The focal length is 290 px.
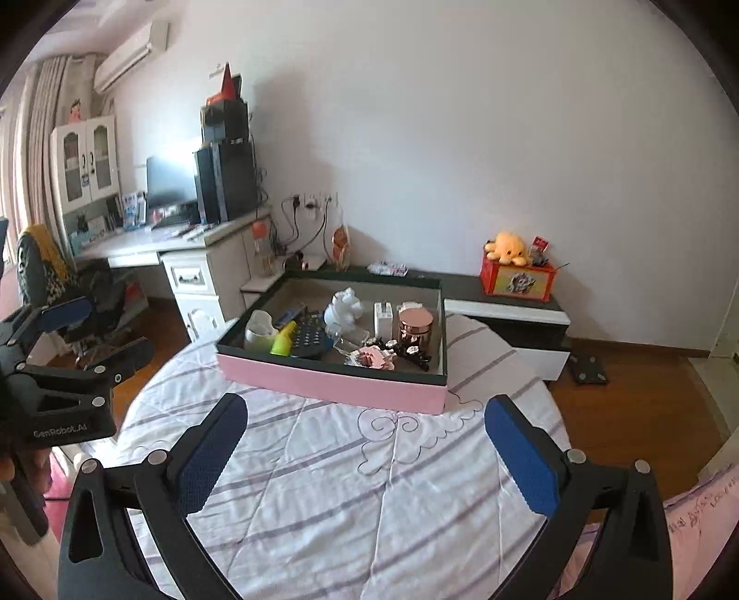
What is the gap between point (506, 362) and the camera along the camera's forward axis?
14.22 inches

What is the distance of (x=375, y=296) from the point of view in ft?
1.629

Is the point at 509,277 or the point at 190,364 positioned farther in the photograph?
the point at 509,277

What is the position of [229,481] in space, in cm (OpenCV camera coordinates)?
(-13.1, 16.1, 22.2)

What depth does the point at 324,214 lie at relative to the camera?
51.60 inches

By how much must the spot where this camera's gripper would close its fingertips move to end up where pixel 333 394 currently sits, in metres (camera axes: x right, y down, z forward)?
(-0.035, 0.052, 0.184)

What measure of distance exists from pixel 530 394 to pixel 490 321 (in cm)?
82.2

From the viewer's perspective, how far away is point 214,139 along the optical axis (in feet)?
3.138

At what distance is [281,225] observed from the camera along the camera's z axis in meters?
1.407

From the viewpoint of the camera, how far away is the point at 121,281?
1477 millimetres

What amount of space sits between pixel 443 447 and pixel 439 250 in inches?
47.43

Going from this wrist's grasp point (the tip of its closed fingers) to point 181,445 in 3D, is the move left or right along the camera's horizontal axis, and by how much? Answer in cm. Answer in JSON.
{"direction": "left", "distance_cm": 6.0}

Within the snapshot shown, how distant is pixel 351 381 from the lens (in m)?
0.297

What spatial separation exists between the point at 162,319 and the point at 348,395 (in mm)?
2113

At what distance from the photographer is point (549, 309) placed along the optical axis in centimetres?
106.7

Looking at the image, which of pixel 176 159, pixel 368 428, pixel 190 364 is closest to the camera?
pixel 368 428

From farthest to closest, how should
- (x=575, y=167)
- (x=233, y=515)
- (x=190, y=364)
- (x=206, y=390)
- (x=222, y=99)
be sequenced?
(x=575, y=167), (x=222, y=99), (x=190, y=364), (x=206, y=390), (x=233, y=515)

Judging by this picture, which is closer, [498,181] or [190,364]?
[190,364]

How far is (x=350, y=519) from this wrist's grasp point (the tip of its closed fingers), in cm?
15.4

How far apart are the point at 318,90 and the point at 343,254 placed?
0.839 meters

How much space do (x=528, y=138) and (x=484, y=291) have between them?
77.7 centimetres

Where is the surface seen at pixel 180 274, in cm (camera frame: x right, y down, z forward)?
(-78.8, -18.0, 103.5)

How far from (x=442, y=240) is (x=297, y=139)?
0.872 m

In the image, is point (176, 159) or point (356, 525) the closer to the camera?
point (356, 525)

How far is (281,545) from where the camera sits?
0.173m

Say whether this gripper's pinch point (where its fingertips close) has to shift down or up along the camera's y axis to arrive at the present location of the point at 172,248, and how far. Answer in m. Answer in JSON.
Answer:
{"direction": "up", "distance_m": 0.318}

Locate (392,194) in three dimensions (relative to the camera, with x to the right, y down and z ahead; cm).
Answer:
(13.6, -57.0, 124.1)
